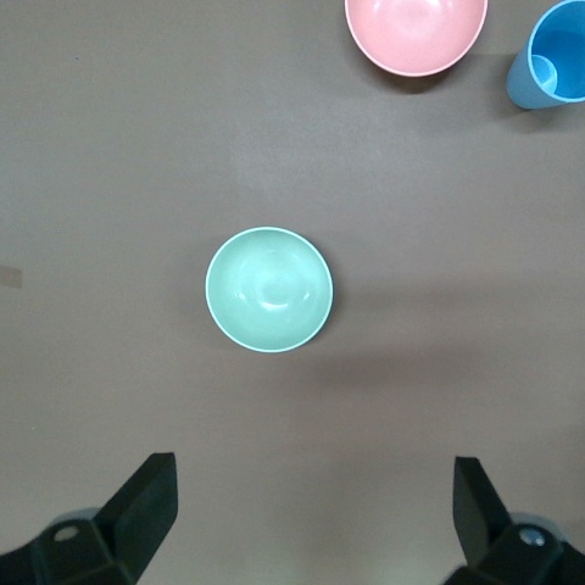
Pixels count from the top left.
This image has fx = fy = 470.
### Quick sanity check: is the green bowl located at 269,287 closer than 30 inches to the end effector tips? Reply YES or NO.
YES

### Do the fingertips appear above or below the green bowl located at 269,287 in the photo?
below

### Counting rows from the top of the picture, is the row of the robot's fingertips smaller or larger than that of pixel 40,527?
smaller

